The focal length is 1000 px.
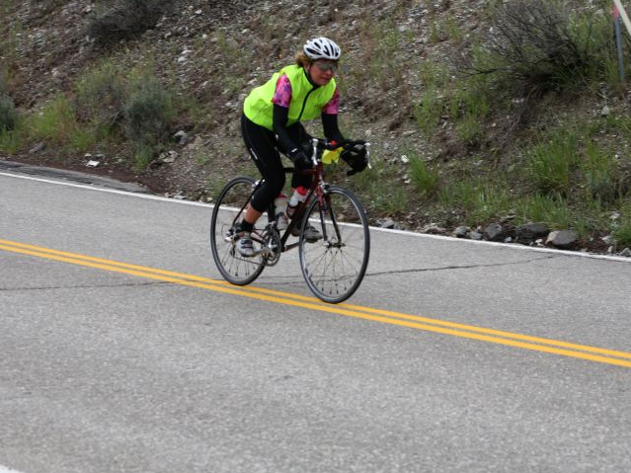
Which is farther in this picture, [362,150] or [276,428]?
[362,150]

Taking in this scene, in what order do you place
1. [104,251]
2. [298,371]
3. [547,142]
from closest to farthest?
[298,371] → [104,251] → [547,142]

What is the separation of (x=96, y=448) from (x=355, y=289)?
10.6 ft

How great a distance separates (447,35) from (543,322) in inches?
348

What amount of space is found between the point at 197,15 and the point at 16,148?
176 inches

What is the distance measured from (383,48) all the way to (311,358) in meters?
10.0

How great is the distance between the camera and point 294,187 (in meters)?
8.13

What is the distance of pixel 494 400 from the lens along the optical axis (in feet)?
18.5

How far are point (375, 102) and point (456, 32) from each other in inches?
69.2

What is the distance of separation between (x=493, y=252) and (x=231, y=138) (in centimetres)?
645

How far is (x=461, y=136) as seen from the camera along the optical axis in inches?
513

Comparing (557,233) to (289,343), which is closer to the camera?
(289,343)

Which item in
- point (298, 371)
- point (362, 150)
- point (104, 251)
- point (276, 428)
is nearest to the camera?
point (276, 428)

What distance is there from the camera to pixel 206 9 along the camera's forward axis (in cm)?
1970

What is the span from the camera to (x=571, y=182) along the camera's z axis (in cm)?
1145

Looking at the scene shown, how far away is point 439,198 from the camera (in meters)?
12.1

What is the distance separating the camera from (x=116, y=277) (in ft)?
29.2

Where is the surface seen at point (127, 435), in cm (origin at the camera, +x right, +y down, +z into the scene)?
(-96, 102, 518)

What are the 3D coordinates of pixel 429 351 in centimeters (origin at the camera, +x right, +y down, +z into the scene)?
(76, 77, 665)

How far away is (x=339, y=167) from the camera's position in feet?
44.9

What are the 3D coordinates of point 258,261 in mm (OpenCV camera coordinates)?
(-492, 212, 8592)

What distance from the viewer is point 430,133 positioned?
13.5 meters

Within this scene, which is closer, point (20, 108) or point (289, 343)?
point (289, 343)
